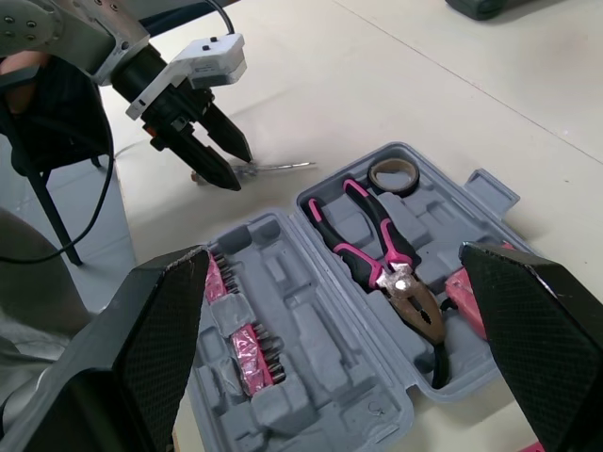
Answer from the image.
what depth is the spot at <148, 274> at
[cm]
Roughly 7.3 cm.

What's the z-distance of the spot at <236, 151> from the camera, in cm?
Roughly 38.3 cm.

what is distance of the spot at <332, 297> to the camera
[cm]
Roughly 26.2 cm.

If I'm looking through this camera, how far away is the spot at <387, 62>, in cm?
Roughly 45.4 cm.

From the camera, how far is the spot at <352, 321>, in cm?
Roughly 24.6 cm.

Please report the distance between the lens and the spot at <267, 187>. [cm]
Roughly 36.4 cm.

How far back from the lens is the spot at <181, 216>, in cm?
Roughly 37.1 cm.

